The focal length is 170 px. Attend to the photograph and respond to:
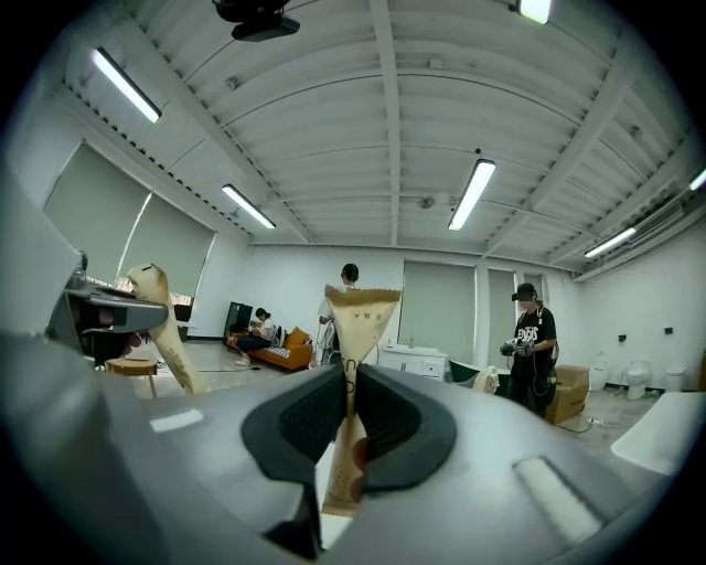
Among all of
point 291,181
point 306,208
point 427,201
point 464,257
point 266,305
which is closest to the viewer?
point 427,201

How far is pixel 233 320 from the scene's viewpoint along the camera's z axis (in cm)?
316.1

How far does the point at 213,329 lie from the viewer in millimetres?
3159

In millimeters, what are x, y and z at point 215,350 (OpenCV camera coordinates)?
(-2653, 1269, 2561)

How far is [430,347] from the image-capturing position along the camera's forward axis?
2795 millimetres

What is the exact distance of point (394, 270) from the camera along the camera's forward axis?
3173 millimetres

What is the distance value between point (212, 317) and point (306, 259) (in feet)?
8.54

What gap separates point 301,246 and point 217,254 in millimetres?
1982

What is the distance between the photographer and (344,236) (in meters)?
3.35

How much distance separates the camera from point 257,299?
358.7cm

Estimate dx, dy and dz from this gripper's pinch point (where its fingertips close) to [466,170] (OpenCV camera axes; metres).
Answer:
(1.256, -1.317, 1.307)

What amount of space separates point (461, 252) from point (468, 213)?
4.351ft

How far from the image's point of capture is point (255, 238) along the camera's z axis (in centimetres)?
390.5

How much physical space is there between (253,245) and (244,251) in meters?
0.28

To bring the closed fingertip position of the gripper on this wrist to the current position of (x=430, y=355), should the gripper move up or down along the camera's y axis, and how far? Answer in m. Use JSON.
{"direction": "down", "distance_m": 1.012}

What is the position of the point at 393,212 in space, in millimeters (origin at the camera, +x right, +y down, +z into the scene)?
(571, -1025, 2209)

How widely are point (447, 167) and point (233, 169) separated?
8.841ft

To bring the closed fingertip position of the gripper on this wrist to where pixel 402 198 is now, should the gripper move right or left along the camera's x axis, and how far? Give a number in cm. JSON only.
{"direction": "right", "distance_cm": 68.5}

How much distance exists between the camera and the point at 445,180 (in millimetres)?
1638

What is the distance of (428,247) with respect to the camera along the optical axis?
9.654 ft

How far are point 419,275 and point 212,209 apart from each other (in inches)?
178.32

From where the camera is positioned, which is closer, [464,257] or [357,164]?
[357,164]

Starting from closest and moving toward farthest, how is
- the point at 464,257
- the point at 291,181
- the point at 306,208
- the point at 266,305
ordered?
the point at 291,181 → the point at 306,208 → the point at 464,257 → the point at 266,305

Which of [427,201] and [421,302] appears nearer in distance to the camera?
[427,201]

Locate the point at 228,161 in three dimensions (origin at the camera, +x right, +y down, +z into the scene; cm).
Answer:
(-149.0, -148.3, 144.9)

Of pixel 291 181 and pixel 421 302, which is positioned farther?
pixel 421 302

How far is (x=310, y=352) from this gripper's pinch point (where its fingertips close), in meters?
3.30
